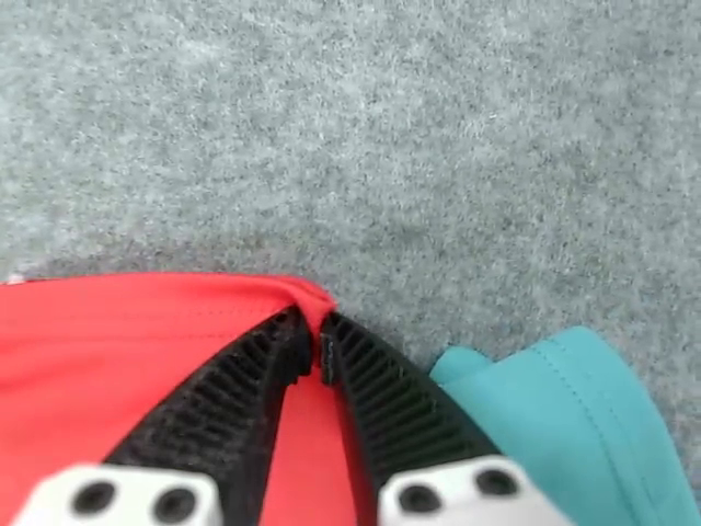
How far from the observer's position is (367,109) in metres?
0.161

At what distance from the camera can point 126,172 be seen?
0.159 m

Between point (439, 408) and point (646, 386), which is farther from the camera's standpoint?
point (646, 386)

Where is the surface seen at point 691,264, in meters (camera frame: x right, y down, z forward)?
(0.115, 0.003, 0.165)

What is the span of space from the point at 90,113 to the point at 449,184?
11.7cm

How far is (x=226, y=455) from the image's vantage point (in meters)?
0.084

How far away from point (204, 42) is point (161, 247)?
0.067 m

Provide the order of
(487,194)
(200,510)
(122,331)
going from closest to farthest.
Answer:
(200,510) → (122,331) → (487,194)

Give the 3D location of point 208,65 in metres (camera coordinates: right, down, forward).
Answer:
(-0.044, -0.062, 0.161)

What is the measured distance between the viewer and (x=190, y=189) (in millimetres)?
159

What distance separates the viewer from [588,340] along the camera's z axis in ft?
0.473

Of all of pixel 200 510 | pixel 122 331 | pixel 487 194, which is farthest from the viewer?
pixel 487 194

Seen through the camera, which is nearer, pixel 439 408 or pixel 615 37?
pixel 439 408

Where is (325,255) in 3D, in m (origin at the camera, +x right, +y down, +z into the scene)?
(-0.006, 0.000, 0.159)

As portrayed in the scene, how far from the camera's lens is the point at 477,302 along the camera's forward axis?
6.34 inches

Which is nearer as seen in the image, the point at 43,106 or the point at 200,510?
the point at 200,510

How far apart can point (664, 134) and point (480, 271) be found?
7.7 cm

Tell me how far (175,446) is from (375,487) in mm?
34

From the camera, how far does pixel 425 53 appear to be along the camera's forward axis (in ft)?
0.533

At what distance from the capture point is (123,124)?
6.28 inches

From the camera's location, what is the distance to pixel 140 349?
0.141 m

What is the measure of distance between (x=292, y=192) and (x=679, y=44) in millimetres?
139

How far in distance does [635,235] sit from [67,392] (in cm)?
18.0
